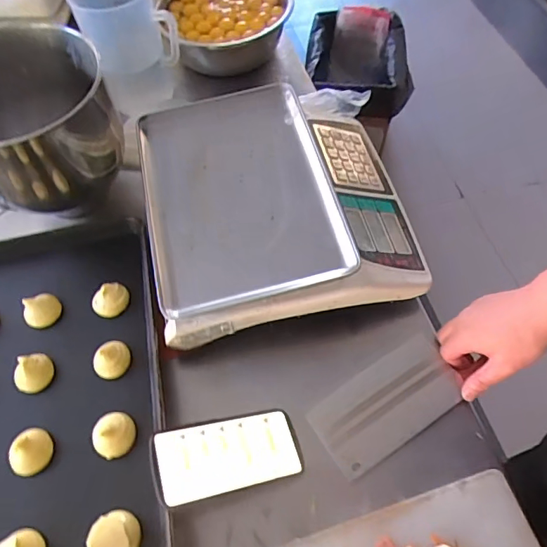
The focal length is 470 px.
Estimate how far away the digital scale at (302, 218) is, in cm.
64.2
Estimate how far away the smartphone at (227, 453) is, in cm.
51.7
